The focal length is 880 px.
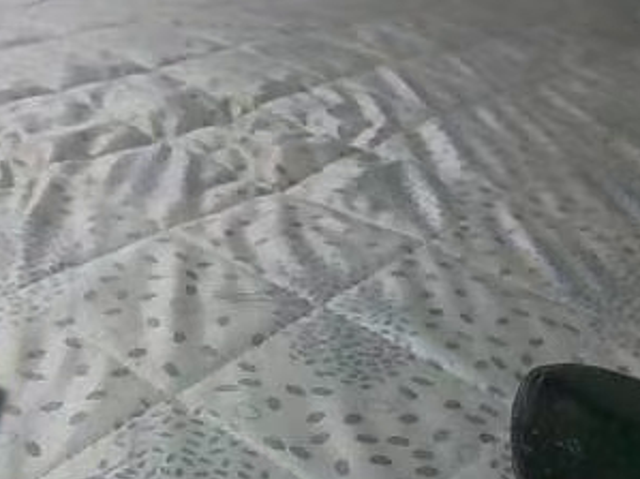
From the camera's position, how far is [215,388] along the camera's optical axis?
33.4 centimetres

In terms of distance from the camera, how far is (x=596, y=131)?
689 millimetres

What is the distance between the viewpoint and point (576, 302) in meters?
0.444

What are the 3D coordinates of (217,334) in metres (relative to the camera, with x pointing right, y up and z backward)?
(-0.044, -0.041, -0.367)

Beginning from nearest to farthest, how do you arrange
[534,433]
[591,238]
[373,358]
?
[534,433], [373,358], [591,238]

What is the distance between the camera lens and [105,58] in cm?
66.2

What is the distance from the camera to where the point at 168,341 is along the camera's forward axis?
356 millimetres

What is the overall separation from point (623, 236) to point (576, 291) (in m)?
0.089

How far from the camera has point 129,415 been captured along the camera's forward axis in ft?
1.021

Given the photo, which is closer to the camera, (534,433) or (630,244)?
(534,433)

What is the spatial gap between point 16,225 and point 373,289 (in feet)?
0.588

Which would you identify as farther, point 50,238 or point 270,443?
point 50,238

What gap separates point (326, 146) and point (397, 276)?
164 mm

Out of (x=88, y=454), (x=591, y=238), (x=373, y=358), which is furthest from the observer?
(x=591, y=238)

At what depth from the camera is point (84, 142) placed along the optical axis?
0.525 m

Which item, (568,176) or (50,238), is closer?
(50,238)

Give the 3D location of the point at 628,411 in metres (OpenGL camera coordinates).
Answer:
(0.029, -0.017, -0.086)

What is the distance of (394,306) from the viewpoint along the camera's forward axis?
410mm

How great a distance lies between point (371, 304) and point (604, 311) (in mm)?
117

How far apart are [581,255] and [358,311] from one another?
6.07 inches

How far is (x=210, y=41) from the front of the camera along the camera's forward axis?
738 mm

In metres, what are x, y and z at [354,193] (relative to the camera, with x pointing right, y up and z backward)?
(0.018, 0.026, -0.518)

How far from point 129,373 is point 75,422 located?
3.6 centimetres
